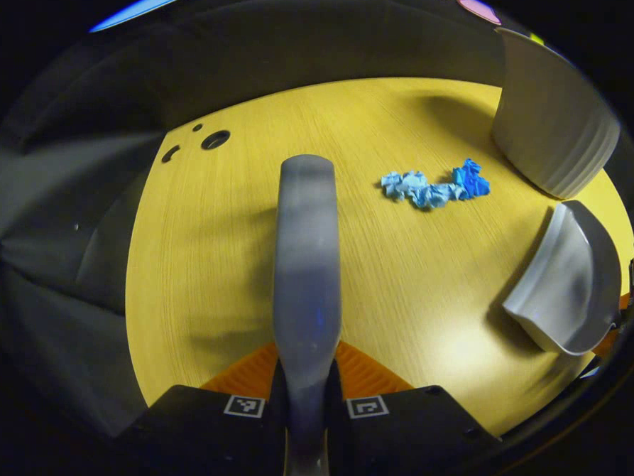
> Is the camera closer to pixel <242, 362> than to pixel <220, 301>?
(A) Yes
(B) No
A
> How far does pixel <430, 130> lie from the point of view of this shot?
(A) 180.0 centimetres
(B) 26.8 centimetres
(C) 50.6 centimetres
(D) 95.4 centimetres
B
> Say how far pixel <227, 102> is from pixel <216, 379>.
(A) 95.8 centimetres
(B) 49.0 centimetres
B
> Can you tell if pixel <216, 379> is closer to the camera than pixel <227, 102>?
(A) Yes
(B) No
A
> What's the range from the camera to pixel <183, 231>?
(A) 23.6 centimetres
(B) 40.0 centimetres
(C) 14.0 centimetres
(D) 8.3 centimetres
A
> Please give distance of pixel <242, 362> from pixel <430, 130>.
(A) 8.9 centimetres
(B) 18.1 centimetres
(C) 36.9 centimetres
C
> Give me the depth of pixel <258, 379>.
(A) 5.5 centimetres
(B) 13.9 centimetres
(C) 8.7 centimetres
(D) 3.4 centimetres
C
